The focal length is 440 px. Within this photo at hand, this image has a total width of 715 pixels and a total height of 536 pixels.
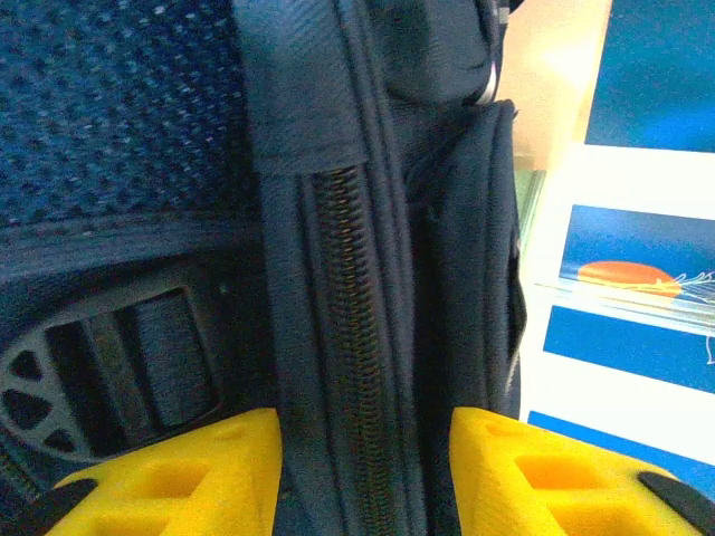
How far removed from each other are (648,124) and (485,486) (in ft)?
1.72

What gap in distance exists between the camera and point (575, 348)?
806mm

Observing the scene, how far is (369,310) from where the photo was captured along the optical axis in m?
0.08

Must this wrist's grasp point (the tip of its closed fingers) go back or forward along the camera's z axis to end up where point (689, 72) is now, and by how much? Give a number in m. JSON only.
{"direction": "forward", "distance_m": 0.306}

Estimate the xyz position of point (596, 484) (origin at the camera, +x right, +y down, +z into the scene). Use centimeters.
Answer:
(3.5, 3.2, 6.4)

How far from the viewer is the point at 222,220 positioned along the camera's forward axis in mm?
82

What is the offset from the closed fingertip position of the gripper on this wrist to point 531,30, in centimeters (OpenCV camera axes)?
(16.2, -25.9, 31.9)

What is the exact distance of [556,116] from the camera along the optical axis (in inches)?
19.44

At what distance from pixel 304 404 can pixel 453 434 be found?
0.03 meters

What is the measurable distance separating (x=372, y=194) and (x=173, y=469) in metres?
0.06

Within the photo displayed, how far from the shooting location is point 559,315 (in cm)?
83.9

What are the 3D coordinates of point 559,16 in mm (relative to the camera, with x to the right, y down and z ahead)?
(181, -227, 392)

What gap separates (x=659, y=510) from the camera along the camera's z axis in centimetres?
5.5

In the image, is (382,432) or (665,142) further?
(665,142)

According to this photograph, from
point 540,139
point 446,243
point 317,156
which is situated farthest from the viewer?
point 540,139

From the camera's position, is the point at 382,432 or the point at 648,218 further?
the point at 648,218

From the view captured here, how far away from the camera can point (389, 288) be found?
0.256ft

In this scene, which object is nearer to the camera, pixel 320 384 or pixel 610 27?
pixel 320 384

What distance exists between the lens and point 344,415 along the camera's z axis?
0.269 feet

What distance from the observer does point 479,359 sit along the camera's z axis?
122mm

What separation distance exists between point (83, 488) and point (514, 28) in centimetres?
47.8

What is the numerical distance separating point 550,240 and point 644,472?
0.72 meters

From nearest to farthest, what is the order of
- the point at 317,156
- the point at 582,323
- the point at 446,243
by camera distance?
the point at 317,156, the point at 446,243, the point at 582,323

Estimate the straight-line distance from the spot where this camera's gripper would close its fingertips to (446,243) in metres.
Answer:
0.06

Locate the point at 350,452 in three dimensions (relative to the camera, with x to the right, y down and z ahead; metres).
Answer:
(-0.002, 0.036, 0.084)

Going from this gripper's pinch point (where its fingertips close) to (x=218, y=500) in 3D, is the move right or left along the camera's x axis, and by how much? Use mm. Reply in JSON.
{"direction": "left", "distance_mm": 21}
